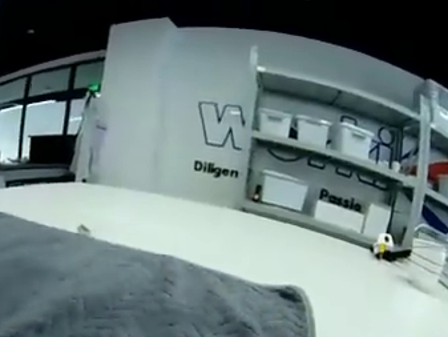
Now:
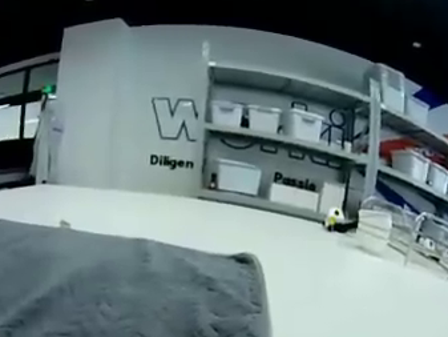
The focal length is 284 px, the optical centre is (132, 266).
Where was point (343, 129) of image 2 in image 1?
[391, 148]
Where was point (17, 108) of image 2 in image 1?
[63, 104]
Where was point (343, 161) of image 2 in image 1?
[390, 182]
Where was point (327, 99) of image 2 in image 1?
[377, 114]
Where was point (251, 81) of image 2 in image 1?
[301, 91]
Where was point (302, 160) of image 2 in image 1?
[349, 178]
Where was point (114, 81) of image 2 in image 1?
[161, 83]
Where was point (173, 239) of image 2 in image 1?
[207, 259]
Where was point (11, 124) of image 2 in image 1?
[55, 119]
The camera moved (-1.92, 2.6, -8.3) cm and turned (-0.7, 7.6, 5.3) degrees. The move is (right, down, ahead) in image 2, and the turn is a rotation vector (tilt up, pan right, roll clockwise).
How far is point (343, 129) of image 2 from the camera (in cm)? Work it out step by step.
In image 1: (391, 148)
Lens distortion: too large to triangulate
Estimated depth: about 201.3 cm
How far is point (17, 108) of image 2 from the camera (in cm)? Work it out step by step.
In image 1: (63, 104)
Lens distortion: too large to triangulate
Estimated depth: about 365.9 cm
